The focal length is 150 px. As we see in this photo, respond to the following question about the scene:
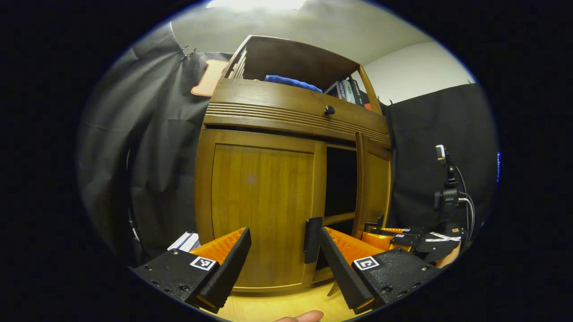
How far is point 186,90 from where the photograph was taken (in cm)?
51.1

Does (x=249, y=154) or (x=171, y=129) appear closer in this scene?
(x=249, y=154)

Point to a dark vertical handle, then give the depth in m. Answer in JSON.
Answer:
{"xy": [313, 239], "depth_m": 0.245}

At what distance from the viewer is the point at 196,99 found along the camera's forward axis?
1.772 feet

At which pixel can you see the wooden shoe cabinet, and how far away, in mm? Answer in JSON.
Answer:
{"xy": [295, 114], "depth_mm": 298}

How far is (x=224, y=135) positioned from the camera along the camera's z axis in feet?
0.817

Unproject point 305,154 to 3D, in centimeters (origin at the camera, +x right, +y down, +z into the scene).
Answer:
(4.0, -2.0, 29.7)

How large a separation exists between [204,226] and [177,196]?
1.422 feet

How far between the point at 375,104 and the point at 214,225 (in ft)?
2.194

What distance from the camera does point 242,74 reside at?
2.019 ft

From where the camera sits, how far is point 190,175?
0.533 meters

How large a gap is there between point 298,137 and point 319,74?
0.599 m

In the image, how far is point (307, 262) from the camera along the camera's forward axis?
0.233m

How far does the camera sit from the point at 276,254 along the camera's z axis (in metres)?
0.252

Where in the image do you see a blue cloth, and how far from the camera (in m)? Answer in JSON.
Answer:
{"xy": [291, 82], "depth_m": 0.337}

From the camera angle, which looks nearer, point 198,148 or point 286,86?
point 198,148

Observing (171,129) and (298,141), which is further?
(171,129)

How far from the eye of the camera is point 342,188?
0.339 m

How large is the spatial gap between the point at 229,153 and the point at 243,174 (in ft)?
0.171

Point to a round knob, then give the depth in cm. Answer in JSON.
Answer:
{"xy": [329, 109], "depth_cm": 30.7}

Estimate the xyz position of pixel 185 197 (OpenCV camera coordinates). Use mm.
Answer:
(-451, 174, 511)
